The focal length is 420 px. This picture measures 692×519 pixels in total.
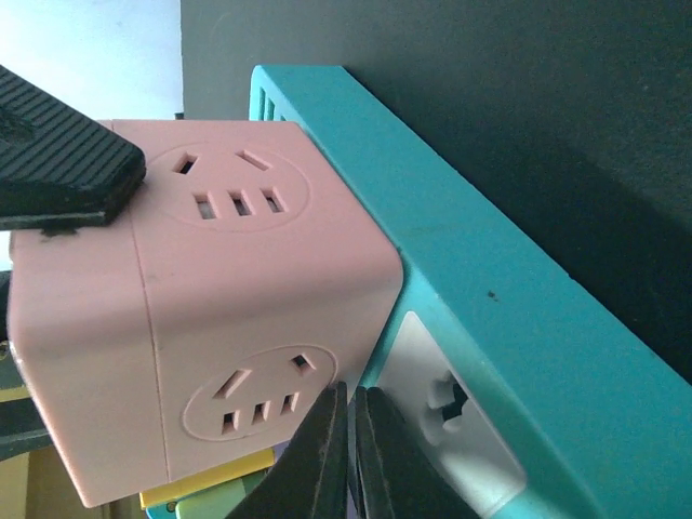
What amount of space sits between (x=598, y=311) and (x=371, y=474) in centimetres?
4.7

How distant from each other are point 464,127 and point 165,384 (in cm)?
8.5

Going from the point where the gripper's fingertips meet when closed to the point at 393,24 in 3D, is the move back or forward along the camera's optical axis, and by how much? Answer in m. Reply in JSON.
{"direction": "forward", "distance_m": 0.026}

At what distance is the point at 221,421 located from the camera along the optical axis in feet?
0.275

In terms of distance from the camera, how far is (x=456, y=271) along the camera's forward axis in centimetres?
7.5

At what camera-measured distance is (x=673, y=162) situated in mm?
63

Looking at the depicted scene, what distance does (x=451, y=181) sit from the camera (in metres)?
0.100

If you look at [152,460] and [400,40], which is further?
[400,40]

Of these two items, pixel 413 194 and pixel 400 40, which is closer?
pixel 413 194

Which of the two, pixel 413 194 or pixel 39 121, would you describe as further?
pixel 413 194

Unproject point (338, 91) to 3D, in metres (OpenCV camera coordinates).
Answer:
(-0.001, -0.052, 0.130)

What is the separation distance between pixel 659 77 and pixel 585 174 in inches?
0.70

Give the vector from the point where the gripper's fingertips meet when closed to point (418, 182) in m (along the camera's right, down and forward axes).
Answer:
(0.015, -0.051, 0.001)

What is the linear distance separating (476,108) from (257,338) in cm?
7.1

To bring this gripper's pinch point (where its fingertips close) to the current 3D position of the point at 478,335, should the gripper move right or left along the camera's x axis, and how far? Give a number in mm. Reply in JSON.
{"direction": "right", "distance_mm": 18}

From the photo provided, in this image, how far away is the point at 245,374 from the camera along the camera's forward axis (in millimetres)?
77

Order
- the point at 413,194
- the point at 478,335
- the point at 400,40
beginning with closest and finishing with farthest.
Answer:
the point at 478,335 < the point at 413,194 < the point at 400,40

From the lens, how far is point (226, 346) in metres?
0.068

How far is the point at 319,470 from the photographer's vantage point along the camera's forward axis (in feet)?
0.198

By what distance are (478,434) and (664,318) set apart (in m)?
0.035

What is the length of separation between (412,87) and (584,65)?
0.169ft

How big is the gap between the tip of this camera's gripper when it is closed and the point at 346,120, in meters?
0.074

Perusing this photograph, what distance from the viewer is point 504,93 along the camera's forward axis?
3.52 inches

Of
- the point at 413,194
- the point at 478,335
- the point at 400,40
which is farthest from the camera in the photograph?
the point at 400,40

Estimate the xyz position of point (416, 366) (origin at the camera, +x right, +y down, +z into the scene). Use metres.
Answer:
(0.014, 0.020, 0.079)

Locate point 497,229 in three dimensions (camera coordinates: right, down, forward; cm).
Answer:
(3.2, -0.6, 8.7)

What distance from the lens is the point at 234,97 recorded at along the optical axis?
30.1 cm
